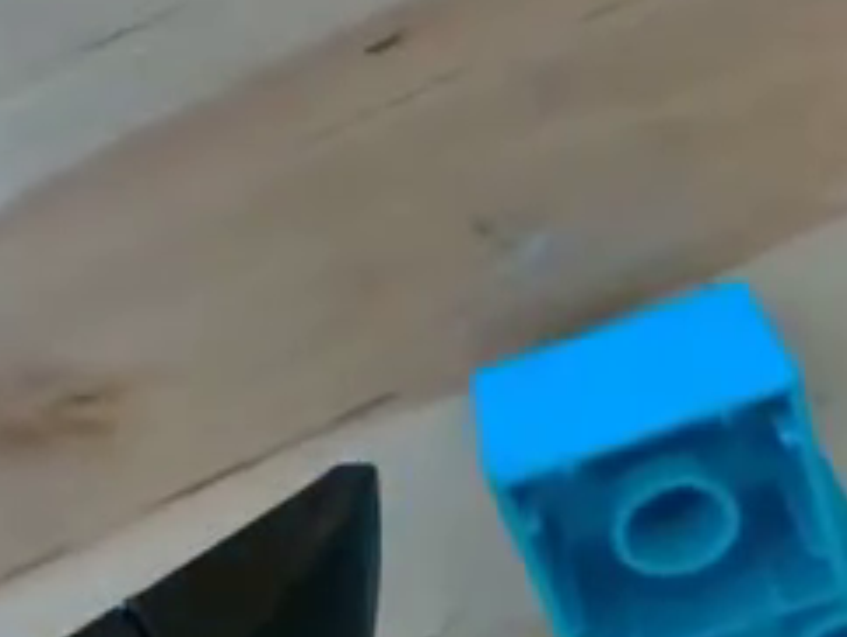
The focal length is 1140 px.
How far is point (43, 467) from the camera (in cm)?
13.0
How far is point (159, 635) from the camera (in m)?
0.071
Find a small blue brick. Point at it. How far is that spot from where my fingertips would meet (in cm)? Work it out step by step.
Where the fingertips would meet: at (639, 506), depth ≈ 11.0 cm
Small blue brick: at (677, 512), depth ≈ 12.1 cm
Forward = object depth − fingertip depth = 12.1 − 11.0 = 1.1 cm
Right of the fingertips ≈ 0.5 cm
Down from the fingertips ≈ 0.3 cm
Distance = √(forward² + right² + down²) = √(1.1² + 0.5² + 0.3²) = 1.2 cm
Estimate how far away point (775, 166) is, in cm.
12.3
